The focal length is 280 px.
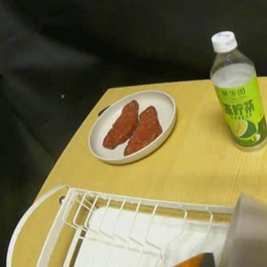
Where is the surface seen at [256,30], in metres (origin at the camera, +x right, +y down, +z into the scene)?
(0.228, -0.245, 0.492)

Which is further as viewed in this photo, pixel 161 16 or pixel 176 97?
pixel 176 97

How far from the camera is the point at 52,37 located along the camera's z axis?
0.74 m

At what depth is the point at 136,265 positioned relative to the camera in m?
0.35

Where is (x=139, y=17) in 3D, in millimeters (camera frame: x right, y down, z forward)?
(-12, -289, 585)

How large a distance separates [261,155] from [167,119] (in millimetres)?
205

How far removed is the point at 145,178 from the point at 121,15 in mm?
411

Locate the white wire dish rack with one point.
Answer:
(80,235)

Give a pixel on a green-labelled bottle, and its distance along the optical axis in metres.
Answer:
[239,97], 0.335 metres

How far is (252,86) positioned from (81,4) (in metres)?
0.50

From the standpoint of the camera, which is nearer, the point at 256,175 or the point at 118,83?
the point at 256,175

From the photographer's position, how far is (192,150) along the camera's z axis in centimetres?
47.3

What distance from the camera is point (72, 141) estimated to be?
0.69m

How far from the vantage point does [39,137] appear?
1012mm

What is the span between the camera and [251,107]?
0.35m

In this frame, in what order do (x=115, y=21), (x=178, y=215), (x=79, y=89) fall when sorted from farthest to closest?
1. (x=79, y=89)
2. (x=115, y=21)
3. (x=178, y=215)

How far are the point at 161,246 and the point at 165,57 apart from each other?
1.560 ft

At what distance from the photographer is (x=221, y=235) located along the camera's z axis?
0.32 meters

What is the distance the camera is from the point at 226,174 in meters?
0.40
